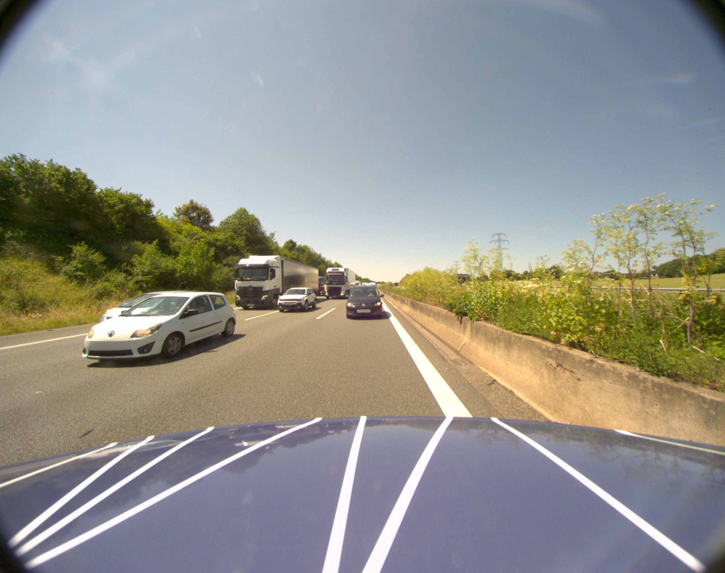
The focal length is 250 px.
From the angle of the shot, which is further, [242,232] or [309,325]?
[242,232]

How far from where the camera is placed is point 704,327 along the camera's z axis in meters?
2.56

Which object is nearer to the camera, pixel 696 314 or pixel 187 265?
pixel 696 314

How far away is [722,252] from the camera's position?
248cm

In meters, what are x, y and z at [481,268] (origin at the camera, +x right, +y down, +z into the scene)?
(2.67, -0.47, 5.77)

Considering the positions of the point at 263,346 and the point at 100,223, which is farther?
the point at 100,223

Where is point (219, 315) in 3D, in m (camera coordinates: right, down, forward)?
(-4.33, 0.79, 7.63)

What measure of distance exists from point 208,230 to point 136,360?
3957cm

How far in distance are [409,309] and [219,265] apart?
2638 centimetres

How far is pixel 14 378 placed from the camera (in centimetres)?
502

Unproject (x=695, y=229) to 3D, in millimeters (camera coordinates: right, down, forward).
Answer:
(3034, -549, 2332)

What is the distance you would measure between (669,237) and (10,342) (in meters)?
16.1

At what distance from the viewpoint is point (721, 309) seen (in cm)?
242

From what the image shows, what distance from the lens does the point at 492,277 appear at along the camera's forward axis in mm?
5797

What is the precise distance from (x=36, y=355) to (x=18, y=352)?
3.23 feet

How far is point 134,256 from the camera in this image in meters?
22.8

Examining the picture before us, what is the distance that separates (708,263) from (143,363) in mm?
8502

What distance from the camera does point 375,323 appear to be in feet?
37.2

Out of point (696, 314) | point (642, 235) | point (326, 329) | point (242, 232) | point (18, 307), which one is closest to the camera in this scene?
point (696, 314)

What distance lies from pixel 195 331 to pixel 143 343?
121 cm

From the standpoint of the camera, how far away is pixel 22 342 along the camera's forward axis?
27.7 feet

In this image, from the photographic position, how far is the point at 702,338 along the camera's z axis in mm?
2619

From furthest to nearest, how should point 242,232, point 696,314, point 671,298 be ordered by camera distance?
point 242,232
point 671,298
point 696,314
